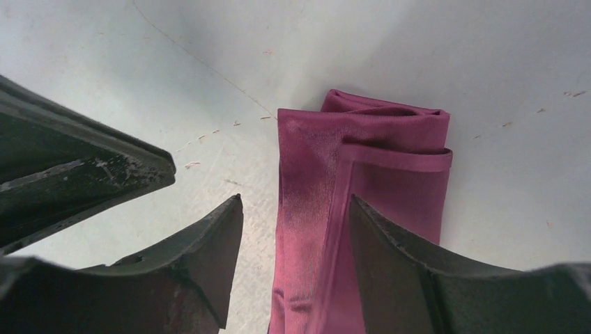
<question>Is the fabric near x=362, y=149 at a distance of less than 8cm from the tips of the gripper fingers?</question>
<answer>yep</answer>
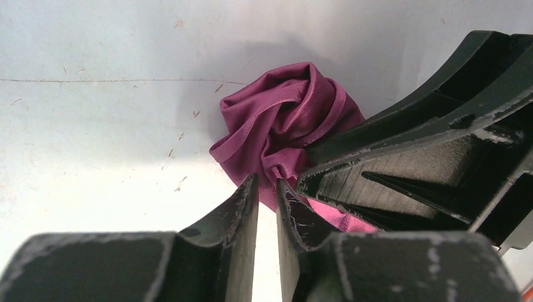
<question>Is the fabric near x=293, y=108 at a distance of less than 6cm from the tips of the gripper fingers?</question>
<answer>yep</answer>
